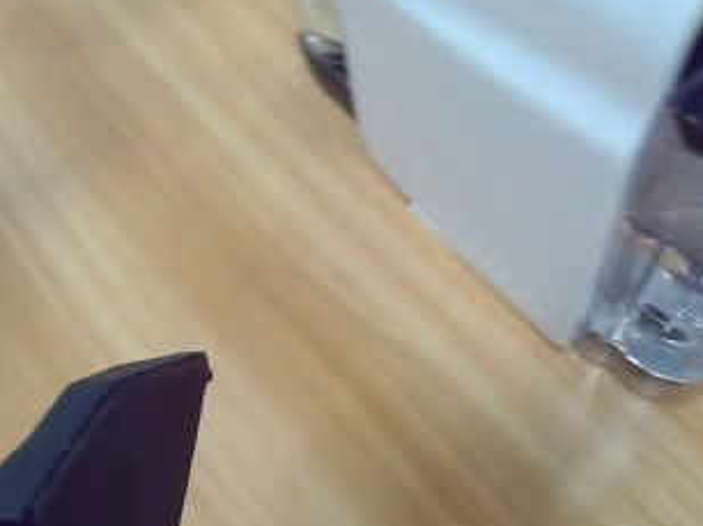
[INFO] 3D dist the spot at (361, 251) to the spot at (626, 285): 159mm
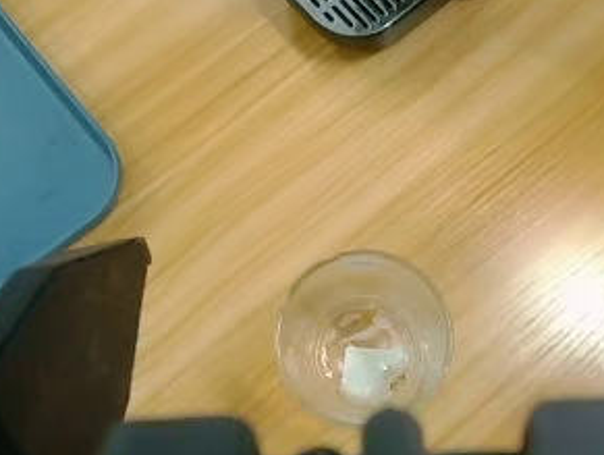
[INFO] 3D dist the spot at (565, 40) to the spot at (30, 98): 312mm
